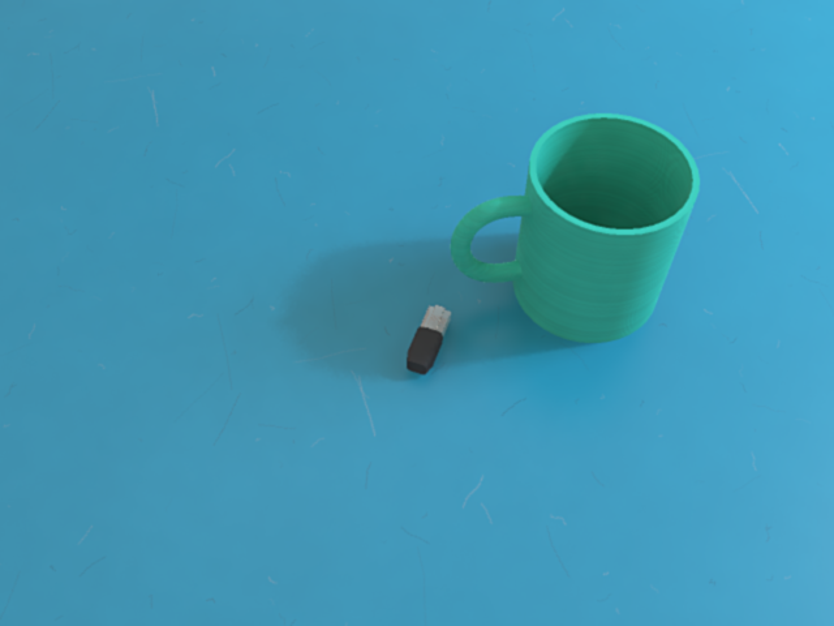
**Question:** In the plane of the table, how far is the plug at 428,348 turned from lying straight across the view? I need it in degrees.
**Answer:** 70 deg

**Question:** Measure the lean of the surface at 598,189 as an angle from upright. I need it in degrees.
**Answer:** 0 deg

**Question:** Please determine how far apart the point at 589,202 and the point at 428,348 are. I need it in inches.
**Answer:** 5 inches

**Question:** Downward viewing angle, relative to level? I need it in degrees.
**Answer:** 55 deg

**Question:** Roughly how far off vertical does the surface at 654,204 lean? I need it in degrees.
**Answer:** 0 deg

